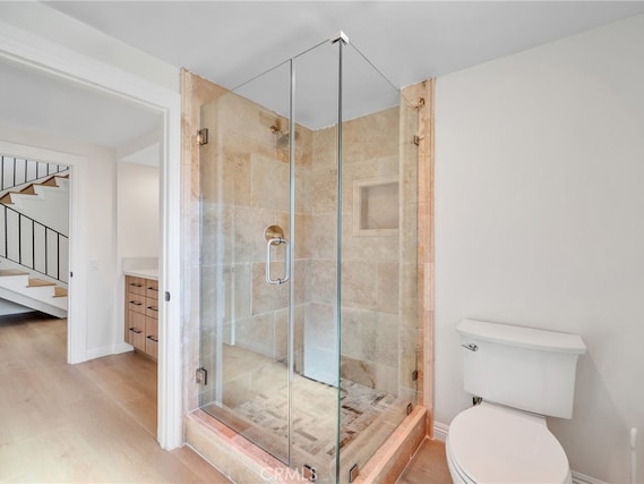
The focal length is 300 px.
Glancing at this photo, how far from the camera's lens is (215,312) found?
201 cm

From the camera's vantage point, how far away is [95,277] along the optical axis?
10.5 ft

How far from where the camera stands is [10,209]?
4794 mm

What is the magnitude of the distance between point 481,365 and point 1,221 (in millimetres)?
6928

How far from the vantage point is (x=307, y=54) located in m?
1.69

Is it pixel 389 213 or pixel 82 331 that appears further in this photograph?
pixel 82 331

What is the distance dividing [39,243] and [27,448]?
4.67 meters

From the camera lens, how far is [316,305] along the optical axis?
2456mm

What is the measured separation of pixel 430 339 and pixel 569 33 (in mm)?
1803

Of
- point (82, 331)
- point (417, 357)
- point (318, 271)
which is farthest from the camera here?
point (82, 331)

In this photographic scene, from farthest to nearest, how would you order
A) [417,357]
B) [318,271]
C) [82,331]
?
[82,331] → [318,271] → [417,357]

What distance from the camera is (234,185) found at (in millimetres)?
2065

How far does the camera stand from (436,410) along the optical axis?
6.29 ft

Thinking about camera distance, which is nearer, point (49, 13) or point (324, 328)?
point (49, 13)

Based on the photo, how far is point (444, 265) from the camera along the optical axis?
191 cm

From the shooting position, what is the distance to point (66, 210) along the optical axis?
5267 mm

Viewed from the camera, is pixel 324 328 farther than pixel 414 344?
Yes

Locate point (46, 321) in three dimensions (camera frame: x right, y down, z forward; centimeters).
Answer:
(-433, 125, 457)

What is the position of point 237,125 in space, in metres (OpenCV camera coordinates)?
(-0.60, -0.81, 2.06)

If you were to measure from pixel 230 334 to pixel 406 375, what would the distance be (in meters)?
1.24

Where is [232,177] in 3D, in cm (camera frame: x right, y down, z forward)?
(-63, -45, 205)

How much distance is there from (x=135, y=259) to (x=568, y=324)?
156 inches

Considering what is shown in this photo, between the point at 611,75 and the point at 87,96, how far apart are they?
10.4 ft
